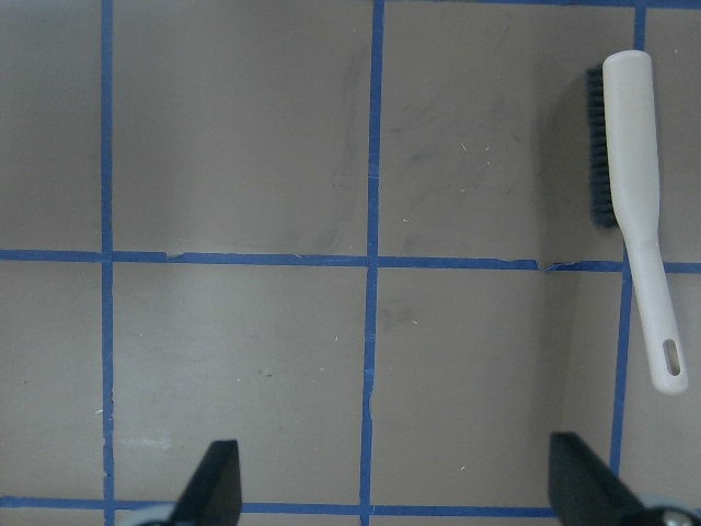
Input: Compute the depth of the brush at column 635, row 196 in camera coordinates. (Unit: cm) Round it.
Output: 41
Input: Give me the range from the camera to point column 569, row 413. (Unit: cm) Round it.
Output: 48
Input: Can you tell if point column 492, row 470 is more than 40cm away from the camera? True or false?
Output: true
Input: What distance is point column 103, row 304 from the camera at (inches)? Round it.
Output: 18
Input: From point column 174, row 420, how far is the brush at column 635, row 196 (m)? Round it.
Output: 0.45
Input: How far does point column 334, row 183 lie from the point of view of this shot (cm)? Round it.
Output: 46
